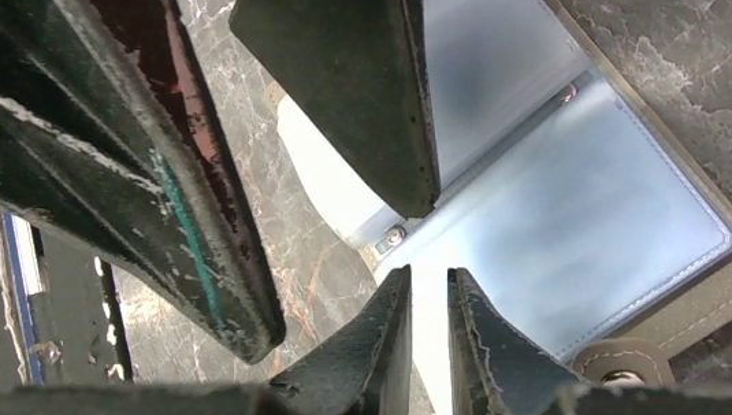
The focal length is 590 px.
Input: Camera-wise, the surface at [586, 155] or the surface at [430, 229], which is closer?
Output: The surface at [586, 155].
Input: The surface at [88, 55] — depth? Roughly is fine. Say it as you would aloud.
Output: Nine centimetres.
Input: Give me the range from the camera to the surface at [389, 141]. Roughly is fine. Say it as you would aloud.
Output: Fifteen centimetres.
